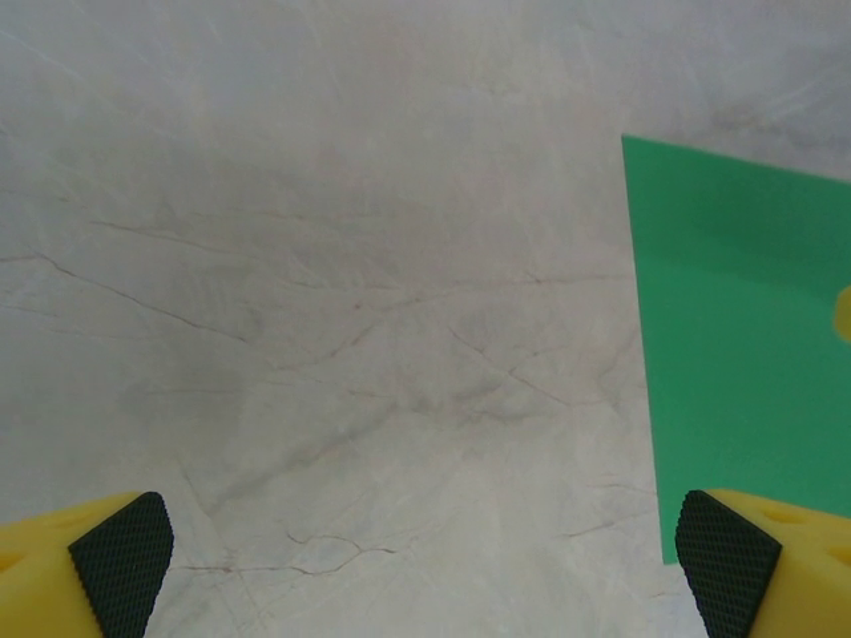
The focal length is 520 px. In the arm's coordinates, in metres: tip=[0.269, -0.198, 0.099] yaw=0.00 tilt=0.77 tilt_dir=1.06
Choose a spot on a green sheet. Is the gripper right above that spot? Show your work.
Green sheet: at (742, 245)
Spot straight below the gripper: (310, 479)
Error right in the picture: about 0.216 m
Error up in the picture: about 0.106 m
Picture right, in the arm's axes = (cos(yaw), sin(yaw)) = (cos(0.00), sin(0.00)) = (1.000, 0.000)
Picture up, in the arm's axes = (-sin(yaw), cos(yaw)) = (0.000, 1.000)
Move = error right * picture right + error up * picture up = 0.216 * (1.000, 0.000) + 0.106 * (0.000, 1.000) = (0.216, 0.106) m
Target = tip + move = (0.269, -0.198) + (0.216, 0.106) = (0.485, -0.092) m
Distance to move = sqrt(0.216^2 + 0.106^2) = 0.241 m
Lined up (within 0.02 m)? 0.241 >= 0.02, so no
